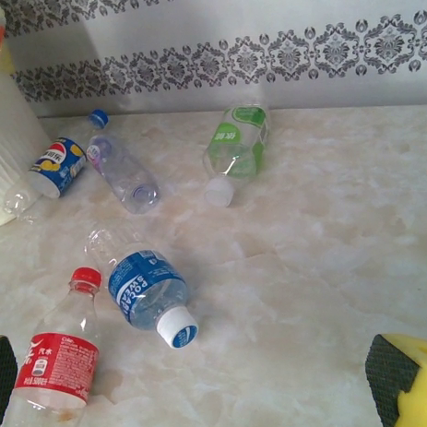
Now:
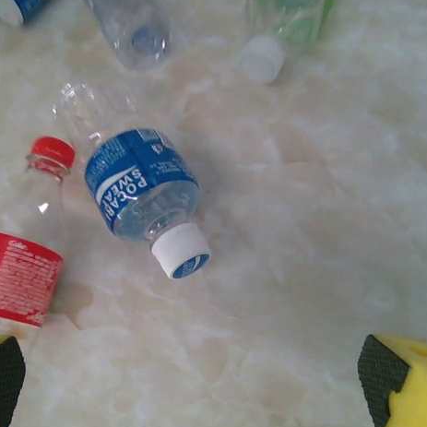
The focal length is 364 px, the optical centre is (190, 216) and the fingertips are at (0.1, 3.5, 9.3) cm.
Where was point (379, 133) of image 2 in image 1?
[309, 224]
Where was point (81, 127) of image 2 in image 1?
[104, 257]
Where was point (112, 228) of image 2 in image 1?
[129, 320]
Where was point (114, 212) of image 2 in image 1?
[129, 307]
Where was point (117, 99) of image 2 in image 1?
[126, 235]
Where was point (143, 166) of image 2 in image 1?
[144, 273]
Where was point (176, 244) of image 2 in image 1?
[171, 321]
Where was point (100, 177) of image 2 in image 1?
[118, 286]
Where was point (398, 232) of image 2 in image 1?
[332, 290]
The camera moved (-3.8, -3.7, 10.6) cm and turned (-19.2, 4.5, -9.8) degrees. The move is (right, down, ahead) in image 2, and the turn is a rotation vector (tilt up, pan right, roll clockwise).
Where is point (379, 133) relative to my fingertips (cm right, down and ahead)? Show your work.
Same point in image 1: (309, 224)
Lens distortion: small
Corrected for the turn = (309, 224) rotated by (19.2, -4.5, 9.8) degrees = (290, 119)
Shift in x = 290 - 379 = -89 px
Pixels from centre = 290 - 190 = 100 px
Depth = (focal length * move right - pixels from centre * move ahead) / shift = (364 * (-3.8) - 100 * 10.6) / (-89) = (-1383.2 - 1060) / (-89) = -2443.2 / (-89) = 27.5 cm
Right of the camera ~ 14.5 cm
Down from the camera ~ -6.3 cm
From the fingertips = (right, down, depth) - fingertips = (14.5, -6.3, 27.5) - (0.1, 3.5, 9.3) = (14.4, -9.8, 18.2) cm
Is that point where the fingertips would close? no
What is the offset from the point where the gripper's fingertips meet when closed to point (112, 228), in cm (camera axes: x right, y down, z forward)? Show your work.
Same point in image 1: (129, 320)
Lens distortion: small
Corrected for the turn = (129, 320) rotated by (19.2, -4.5, 9.8) degrees = (95, 182)
Shift in y = 182 - 228 = -46 px
Pixels from centre = 182 - 216 = -34 px
Depth = (focal length * move down - pixels from centre * move ahead) / shift = (364 * (-3.7) - (-34) * 10.6) / (-46) = (-1346.8 - (-360.4)) / (-46) = -986.4 / (-46) = 21.4 cm
Right of the camera = (x - centre x) * depth / focal length = (112 - 190) * 21.4 / 364 = -4.6 cm
Down from the camera = (y - centre y) * depth / focal length = (228 - 216) * 21.4 / 364 = 0.7 cm
From the fingertips = (right, down, depth) - fingertips = (-4.6, 0.7, 21.4) - (0.1, 3.5, 9.3) = (-4.7, -2.8, 12.1) cm
Is that point where the fingertips would close? no
